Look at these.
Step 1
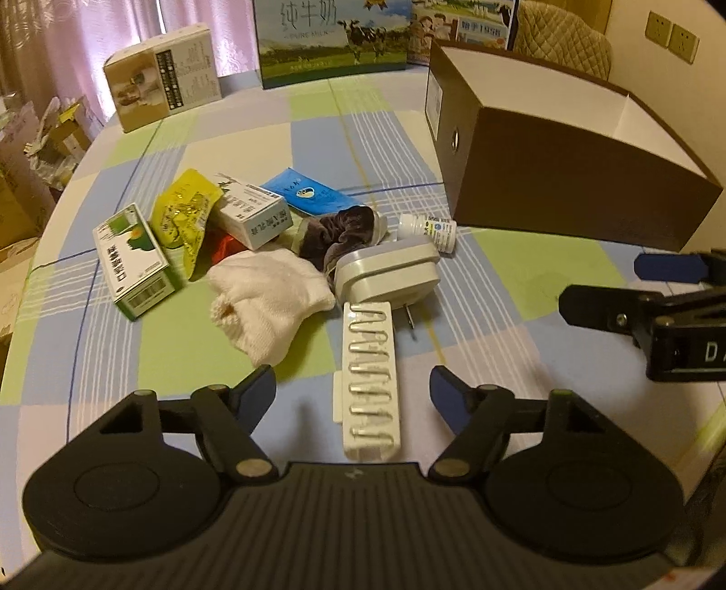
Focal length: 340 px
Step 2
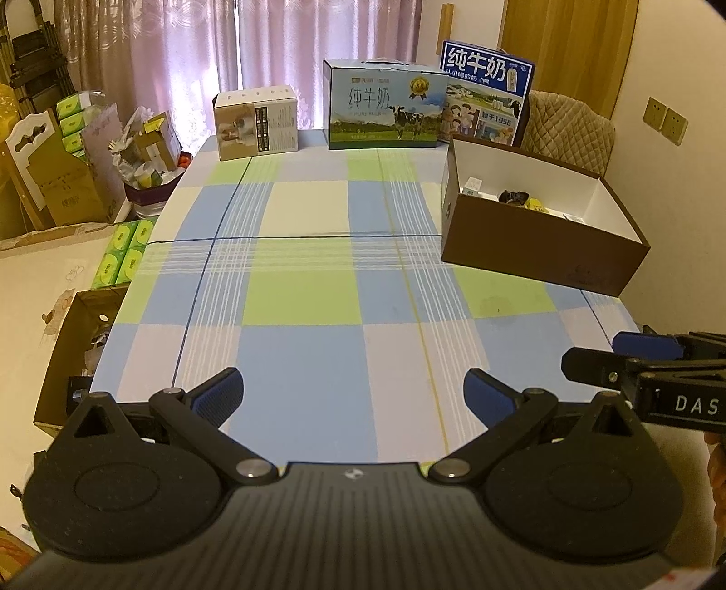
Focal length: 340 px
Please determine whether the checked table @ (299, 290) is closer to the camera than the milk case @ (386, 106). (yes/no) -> yes
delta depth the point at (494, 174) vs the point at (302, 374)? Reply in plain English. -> The range offset of the point at (494, 174) beyond the point at (302, 374) is 9.4 inches.
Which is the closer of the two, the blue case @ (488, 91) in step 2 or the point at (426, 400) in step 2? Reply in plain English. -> Out of the blue case @ (488, 91) in step 2 and the point at (426, 400) in step 2, closest to the camera is the point at (426, 400) in step 2.
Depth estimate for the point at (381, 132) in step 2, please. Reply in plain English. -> The point at (381, 132) in step 2 sits 29.0 inches from the camera.
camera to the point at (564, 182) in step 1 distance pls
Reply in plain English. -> Relative to the camera, the point at (564, 182) in step 1 sits at a depth of 9.7 inches.
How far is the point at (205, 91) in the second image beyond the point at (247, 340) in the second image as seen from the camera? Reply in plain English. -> Behind the point at (247, 340) in the second image, at a greater camera distance, sits the point at (205, 91) in the second image, by 39.1 inches.
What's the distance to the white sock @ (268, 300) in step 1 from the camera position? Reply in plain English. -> The distance between the lens and the white sock @ (268, 300) in step 1 is 7.7 inches.
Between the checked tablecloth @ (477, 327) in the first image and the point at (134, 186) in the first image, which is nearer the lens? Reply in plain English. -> The point at (134, 186) in the first image and the checked tablecloth @ (477, 327) in the first image differ in depth, and the closer of them is the checked tablecloth @ (477, 327) in the first image.
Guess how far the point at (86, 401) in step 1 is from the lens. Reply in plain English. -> The z-distance from the camera to the point at (86, 401) in step 1 is 7.6 inches.
